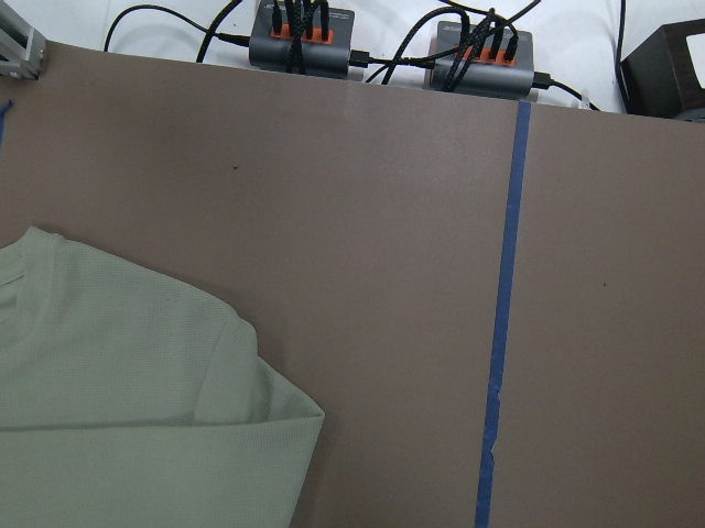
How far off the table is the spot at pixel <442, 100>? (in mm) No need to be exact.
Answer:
0 millimeters.
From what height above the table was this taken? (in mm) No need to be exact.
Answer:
383 millimeters.
